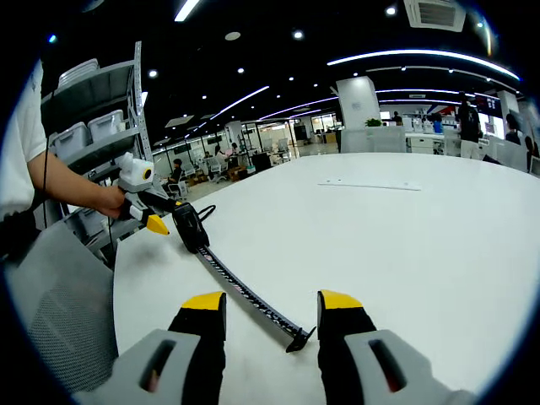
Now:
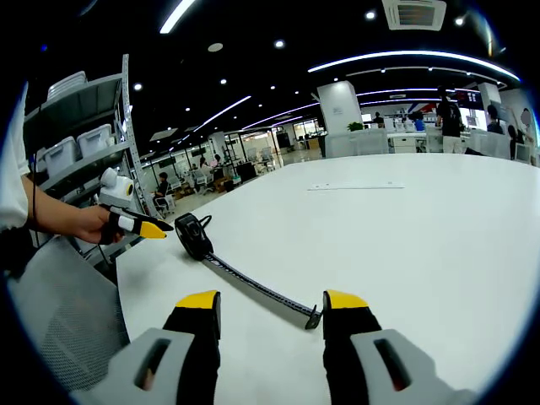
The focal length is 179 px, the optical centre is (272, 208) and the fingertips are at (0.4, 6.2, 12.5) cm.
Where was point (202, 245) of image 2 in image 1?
[197, 238]
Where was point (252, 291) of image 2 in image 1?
[239, 294]
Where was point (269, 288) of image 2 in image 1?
[257, 295]
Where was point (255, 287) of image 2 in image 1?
[241, 290]
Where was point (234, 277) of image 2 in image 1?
[223, 275]
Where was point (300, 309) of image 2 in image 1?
[286, 326]
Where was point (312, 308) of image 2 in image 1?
[298, 327]
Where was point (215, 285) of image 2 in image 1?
[203, 282]
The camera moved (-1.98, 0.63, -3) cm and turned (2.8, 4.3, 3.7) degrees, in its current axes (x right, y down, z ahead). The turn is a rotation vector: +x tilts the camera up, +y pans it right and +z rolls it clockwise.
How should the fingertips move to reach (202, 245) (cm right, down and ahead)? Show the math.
Same point in image 1: (197, 238)
Lens distortion: small
With the camera's turn undone = (197, 238) rotated by (-2.8, -4.3, -3.7) degrees = (182, 254)
Shift in x = 182 - 202 = -20 px
Pixels from centre = 182 - 272 = -90 px
Depth = (focal length · move right - pixels from centre · move ahead) / shift = (179 · (-1.98) - (-90) · (-3)) / (-20) = (-354.42 - 270) / (-20) = -624.42 / (-20) = 31.2 cm
Right of the camera ≈ -13.2 cm
Down from the camera ≈ 7.0 cm
From the fingertips = (right, down, depth) - fingertips = (-13.2, 7.0, 31.2) - (0.4, 6.2, 12.5) = (-13.6, 0.8, 18.7) cm
If I closed now, would that point be between the fingertips? no
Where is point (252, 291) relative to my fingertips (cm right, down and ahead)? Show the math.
Same point in image 1: (239, 294)
Lens distortion: small
With the camera's turn undone = (239, 294) rotated by (-2.8, -4.3, -3.7) degrees = (230, 309)
Shift in x = 230 - 252 = -22 px
Pixels from centre = 230 - 272 = -42 px
Depth = (focal length · move right - pixels from centre · move ahead) / shift = (179 · (-1.98) - (-42) · (-3)) / (-22) = (-354.42 - 126) / (-22) = -480.42 / (-22) = 21.8 cm
Right of the camera ≈ -2.6 cm
Down from the camera ≈ 11.0 cm
From the fingertips = (right, down, depth) - fingertips = (-2.6, 11.0, 21.8) - (0.4, 6.2, 12.5) = (-3.0, 4.8, 9.3) cm
If I closed now, would that point be between the fingertips? no
